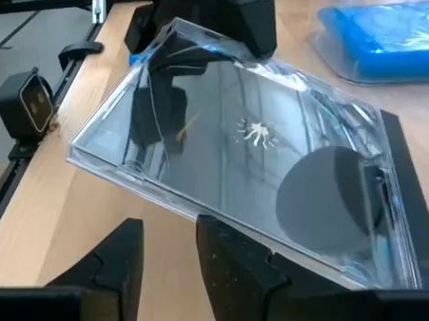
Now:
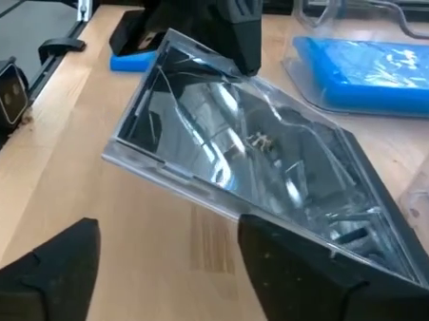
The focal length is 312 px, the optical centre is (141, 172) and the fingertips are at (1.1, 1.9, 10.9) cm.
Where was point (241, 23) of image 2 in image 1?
[248, 3]
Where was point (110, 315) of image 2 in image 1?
[152, 313]
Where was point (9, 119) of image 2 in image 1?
[37, 127]
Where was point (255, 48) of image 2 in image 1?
[268, 28]
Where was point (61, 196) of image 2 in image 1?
[93, 196]
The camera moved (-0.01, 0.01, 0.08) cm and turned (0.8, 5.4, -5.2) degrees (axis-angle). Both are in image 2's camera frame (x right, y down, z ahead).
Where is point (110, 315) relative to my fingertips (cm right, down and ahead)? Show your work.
In image 1: (152, 313)
Lens distortion: small
Corrected for the turn = (152, 313) rotated by (-0.8, -5.4, 5.2) degrees = (109, 318)
Disparity in y = 318 - 315 = 3 px, too small to triangulate
Estimated depth ≈ 16.6 cm
Right of the camera = (x - centre x) × depth / focal length = (110 - 141) × 16.6 / 312 = -1.6 cm
Down from the camera = (y - centre y) × depth / focal length = (315 - 172) × 16.6 / 312 = 7.6 cm
From the fingertips = (right, down, depth) - fingertips = (-1.6, 7.6, 16.6) - (1.1, 1.9, 10.9) = (-2.7, 5.7, 5.7) cm
Between the fingers? no
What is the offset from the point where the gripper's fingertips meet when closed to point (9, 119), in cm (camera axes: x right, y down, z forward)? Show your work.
In image 1: (37, 127)
Lens distortion: small
Corrected for the turn = (37, 127) rotated by (-0.8, -5.4, 5.2) degrees = (8, 119)
Disparity in x = 8 - 9 = -1 px, too small to triangulate
Estimated depth ≈ 26.9 cm
Right of the camera = (x - centre x) × depth / focal length = (9 - 141) × 26.9 / 312 = -11.4 cm
Down from the camera = (y - centre y) × depth / focal length = (119 - 172) × 26.9 / 312 = -4.6 cm
From the fingertips = (right, down, depth) - fingertips = (-11.4, -4.6, 26.9) - (1.1, 1.9, 10.9) = (-12.5, -6.5, 16.0) cm
Between the fingers? no
